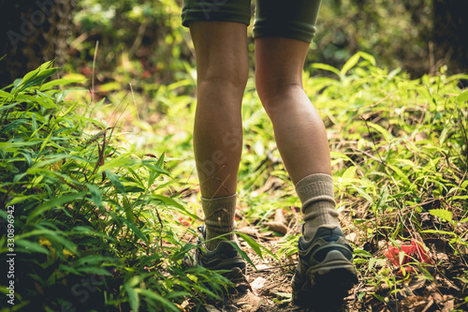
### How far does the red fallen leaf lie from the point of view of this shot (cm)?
around 80.2cm

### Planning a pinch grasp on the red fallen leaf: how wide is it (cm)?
around 5.9cm

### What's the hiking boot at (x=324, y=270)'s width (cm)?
around 10.1cm

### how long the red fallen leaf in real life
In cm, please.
around 9.1cm

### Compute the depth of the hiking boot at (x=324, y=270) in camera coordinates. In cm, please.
around 67.4cm

